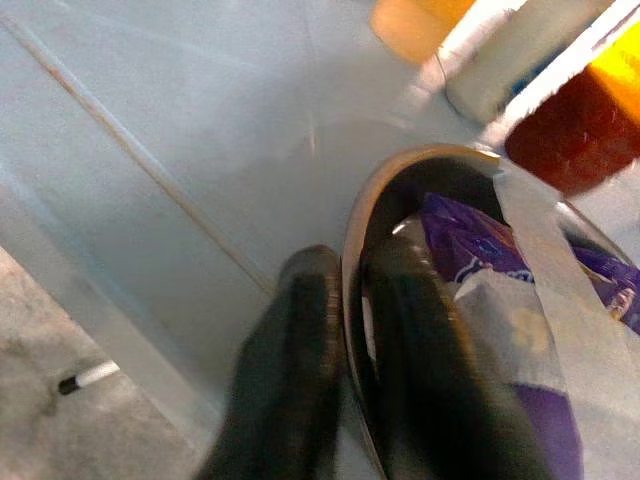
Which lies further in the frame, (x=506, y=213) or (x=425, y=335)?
(x=506, y=213)

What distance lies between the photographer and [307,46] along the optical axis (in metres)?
0.204

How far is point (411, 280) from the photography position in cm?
7.1

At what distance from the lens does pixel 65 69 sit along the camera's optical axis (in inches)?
4.92

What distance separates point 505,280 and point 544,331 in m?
0.018

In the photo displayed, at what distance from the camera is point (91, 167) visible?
0.112 metres

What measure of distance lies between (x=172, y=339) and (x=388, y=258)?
0.187 ft

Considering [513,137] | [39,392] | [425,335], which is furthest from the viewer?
[39,392]

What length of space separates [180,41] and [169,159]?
0.061 m

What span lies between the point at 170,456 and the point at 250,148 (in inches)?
28.38

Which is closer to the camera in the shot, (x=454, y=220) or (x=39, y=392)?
(x=454, y=220)

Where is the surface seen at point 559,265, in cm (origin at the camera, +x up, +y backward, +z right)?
(-1.0, -12.3, 7.7)

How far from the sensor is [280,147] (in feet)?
0.500

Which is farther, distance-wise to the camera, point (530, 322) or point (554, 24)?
point (554, 24)

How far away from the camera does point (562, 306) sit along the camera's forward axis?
107mm

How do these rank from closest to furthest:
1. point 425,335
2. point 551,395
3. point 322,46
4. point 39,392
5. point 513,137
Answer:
1. point 425,335
2. point 551,395
3. point 322,46
4. point 513,137
5. point 39,392

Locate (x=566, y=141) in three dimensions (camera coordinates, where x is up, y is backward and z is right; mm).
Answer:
(57, -241, 155)

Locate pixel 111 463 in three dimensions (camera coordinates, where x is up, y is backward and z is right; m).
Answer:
(-0.376, -0.652, -0.331)

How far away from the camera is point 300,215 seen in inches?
5.45

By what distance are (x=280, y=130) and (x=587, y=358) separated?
4.89 inches

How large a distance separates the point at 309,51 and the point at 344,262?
0.488 feet

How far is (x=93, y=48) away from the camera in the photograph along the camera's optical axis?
0.134 metres

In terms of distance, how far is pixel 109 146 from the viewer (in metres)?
0.118
